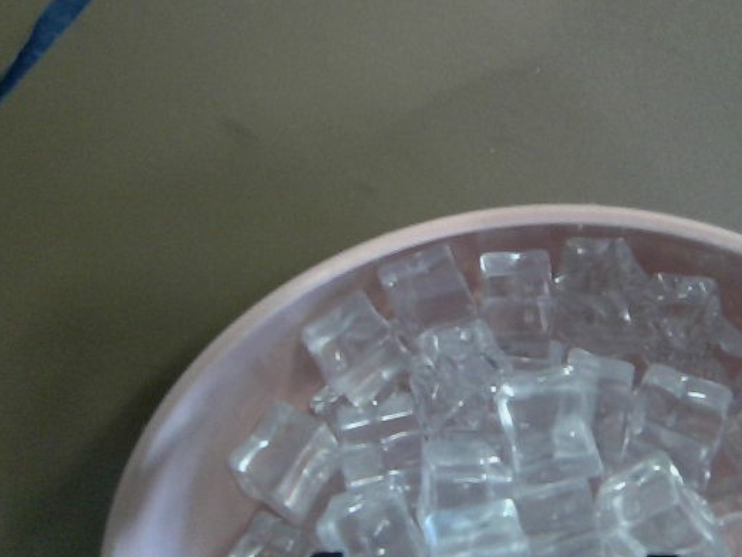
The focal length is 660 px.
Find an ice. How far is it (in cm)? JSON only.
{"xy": [282, 466], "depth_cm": 18.9}
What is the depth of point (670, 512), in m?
0.171
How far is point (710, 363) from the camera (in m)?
0.179
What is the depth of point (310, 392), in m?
0.196
